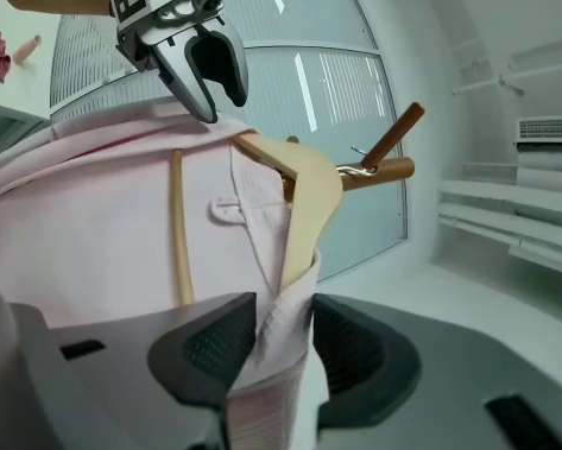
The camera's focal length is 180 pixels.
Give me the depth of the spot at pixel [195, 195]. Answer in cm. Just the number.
14.7

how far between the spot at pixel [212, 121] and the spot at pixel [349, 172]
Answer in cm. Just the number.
16.4

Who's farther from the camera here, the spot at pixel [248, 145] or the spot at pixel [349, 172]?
spot at pixel [349, 172]

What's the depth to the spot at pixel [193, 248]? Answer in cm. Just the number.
13.4

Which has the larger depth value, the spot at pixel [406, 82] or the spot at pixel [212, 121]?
spot at pixel [406, 82]

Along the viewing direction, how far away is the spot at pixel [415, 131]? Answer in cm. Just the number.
75.3

